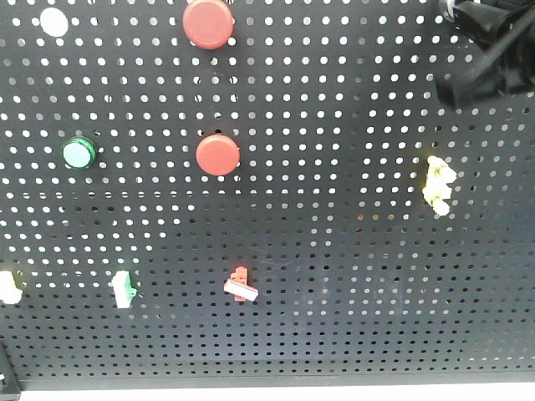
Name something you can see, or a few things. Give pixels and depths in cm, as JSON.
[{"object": "green round push button", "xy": [78, 154], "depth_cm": 37.4}]
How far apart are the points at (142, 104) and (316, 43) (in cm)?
16.2
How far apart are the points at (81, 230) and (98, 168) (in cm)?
7.5
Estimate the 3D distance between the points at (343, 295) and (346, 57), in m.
0.26
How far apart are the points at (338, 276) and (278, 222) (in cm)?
9.5
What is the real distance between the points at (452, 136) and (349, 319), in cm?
23.6
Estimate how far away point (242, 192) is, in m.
0.41
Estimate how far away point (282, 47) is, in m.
0.35
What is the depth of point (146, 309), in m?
0.47
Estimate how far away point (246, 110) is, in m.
0.37
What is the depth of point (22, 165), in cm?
39.2
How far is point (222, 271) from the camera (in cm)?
45.1
